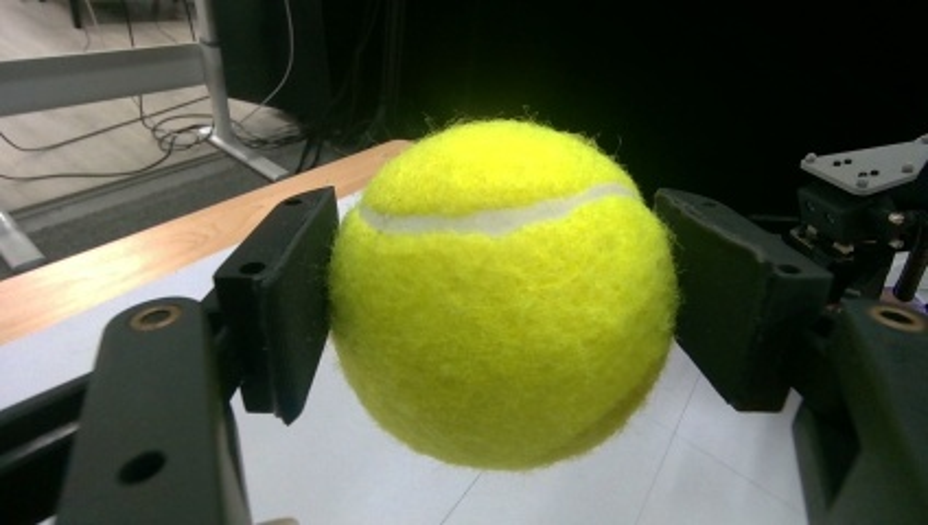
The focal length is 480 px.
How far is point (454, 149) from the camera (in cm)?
6.6
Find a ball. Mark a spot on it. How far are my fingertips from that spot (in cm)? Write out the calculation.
Where the fingertips would meet: pixel (484, 241), depth ≈ 10.8 cm
Ball: pixel (504, 296), depth ≈ 5.7 cm
Ahead = object depth - fingertip depth = 5.7 - 10.8 = -5.1 cm
Right of the fingertips ≈ 0.0 cm
Down from the fingertips ≈ 0.9 cm
Distance = √(ahead² + right² + down²) = √((-5.1)² + 0.0² + 0.9²) = 5.2 cm
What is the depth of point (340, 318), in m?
0.074
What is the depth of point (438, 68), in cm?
150.0
